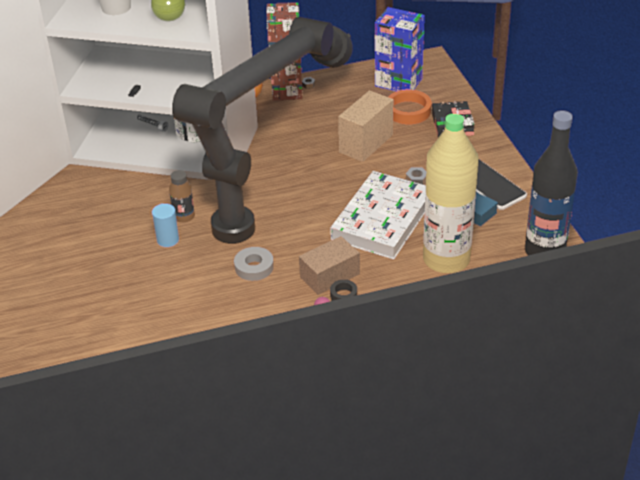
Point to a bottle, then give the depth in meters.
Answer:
(552, 192), 1.983 meters

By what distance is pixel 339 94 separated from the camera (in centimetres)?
252.5

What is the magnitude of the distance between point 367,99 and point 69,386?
38.95 inches

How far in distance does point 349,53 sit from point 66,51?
1.917 ft

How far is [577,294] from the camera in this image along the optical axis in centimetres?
181.9

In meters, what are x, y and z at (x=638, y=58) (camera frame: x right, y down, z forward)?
(1.107, -0.631, 3.963)

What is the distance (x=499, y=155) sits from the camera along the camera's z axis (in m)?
2.341

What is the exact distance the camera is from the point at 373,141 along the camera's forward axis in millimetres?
2341

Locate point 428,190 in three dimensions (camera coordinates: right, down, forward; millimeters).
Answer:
(189, -86, 1987)

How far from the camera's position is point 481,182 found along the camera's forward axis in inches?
89.07

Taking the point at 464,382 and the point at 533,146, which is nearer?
the point at 464,382

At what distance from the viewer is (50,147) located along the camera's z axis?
229.0cm

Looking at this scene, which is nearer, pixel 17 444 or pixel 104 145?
pixel 17 444

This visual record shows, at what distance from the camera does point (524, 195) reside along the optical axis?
2.228m

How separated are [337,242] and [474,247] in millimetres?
264

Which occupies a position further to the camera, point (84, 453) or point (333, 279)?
point (333, 279)

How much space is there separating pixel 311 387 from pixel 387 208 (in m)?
0.514

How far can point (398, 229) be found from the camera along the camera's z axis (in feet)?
6.981
